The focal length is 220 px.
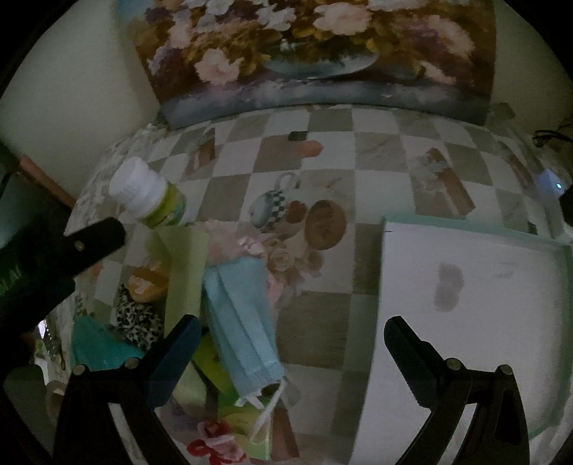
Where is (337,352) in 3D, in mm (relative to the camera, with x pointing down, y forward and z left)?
(84, 167, -39)

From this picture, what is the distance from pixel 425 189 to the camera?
0.647ft

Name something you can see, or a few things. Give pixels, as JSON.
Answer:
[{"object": "large unframed floral oil painting", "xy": [315, 54]}]

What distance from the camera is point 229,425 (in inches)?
5.43

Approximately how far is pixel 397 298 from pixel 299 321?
87mm

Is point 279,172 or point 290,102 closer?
point 279,172

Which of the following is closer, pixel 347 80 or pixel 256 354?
pixel 256 354

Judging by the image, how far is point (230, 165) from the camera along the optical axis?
271mm

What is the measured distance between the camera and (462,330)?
142mm

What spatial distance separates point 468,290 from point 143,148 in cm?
56.9

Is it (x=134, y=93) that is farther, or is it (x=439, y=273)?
(x=134, y=93)

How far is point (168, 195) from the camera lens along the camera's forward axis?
211 mm

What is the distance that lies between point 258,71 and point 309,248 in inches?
11.27

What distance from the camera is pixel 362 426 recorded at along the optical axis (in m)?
0.135

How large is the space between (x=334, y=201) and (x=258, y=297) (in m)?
0.128

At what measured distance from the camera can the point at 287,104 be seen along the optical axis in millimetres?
295

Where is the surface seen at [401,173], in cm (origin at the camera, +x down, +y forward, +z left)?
(-8.7, 21.0, -12.2)

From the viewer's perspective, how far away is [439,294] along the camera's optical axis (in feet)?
0.523
